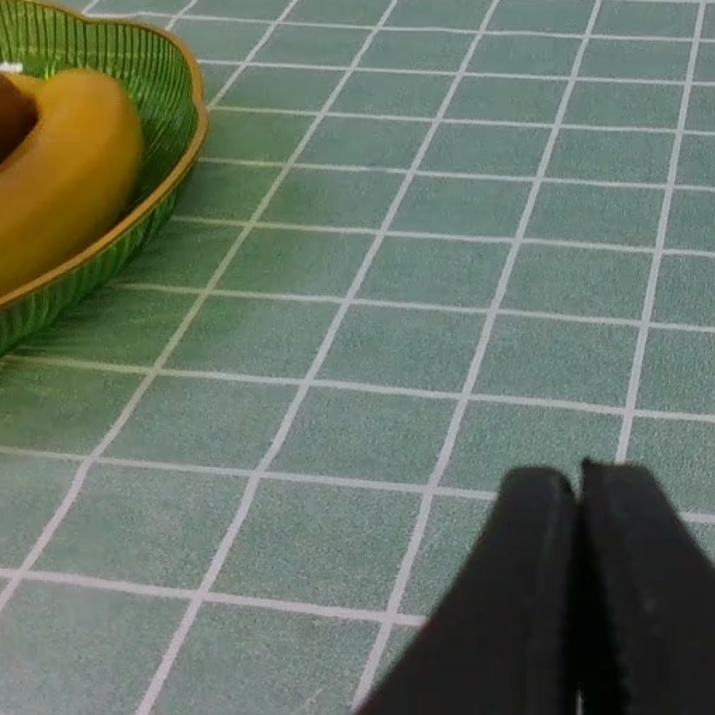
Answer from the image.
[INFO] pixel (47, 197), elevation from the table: 1.3 in
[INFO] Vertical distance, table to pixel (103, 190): 1.1 in
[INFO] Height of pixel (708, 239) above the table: 0.0 in
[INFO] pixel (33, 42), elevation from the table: 1.1 in
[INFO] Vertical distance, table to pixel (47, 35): 1.2 in
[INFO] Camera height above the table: 9.7 in
